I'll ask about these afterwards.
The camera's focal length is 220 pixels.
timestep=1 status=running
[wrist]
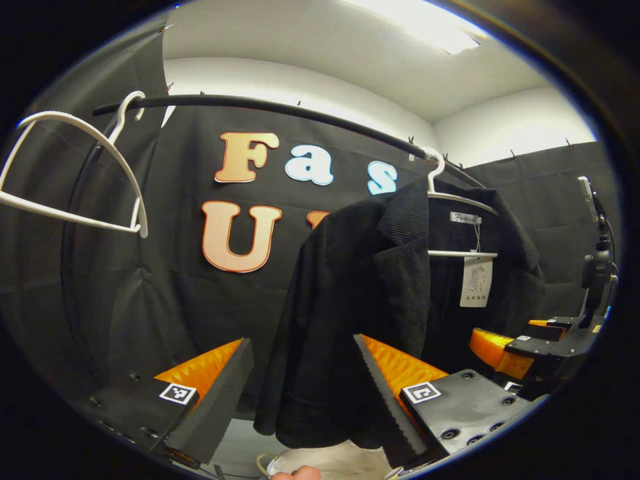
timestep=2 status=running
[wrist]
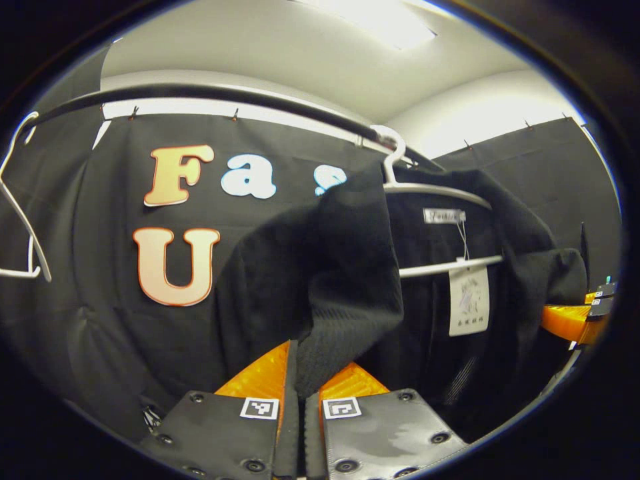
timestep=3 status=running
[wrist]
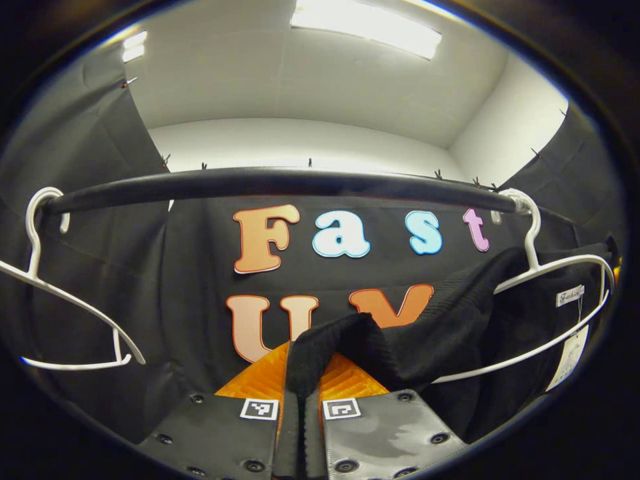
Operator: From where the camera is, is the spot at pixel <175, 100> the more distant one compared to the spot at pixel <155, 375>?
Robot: yes
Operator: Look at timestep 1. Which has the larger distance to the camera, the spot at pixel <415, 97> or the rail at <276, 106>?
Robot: the spot at pixel <415, 97>
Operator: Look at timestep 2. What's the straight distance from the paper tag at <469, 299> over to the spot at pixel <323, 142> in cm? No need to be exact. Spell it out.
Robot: one hundred six centimetres
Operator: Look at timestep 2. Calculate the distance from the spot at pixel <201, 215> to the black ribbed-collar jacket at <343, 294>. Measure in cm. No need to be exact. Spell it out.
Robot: sixty-nine centimetres
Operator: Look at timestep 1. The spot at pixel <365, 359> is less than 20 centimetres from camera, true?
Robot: yes
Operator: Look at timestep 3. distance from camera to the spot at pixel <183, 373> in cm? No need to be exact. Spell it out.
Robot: fifty centimetres
